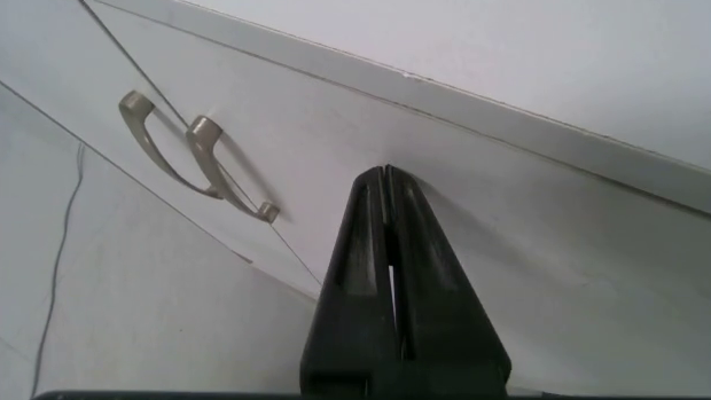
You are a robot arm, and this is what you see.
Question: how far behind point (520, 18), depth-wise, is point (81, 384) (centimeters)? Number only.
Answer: 87.7

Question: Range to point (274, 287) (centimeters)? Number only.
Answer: 107.7

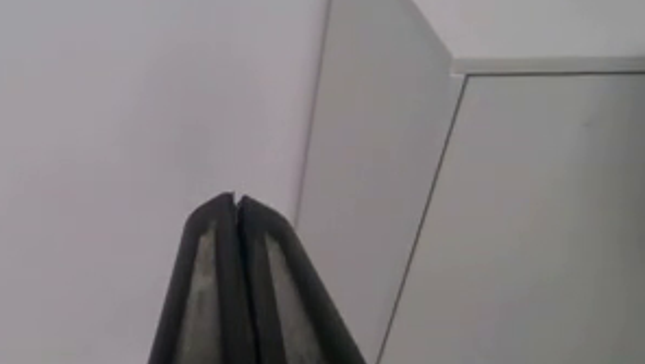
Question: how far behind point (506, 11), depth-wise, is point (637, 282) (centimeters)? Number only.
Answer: 10.6

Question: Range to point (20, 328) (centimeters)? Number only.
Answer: 83.8

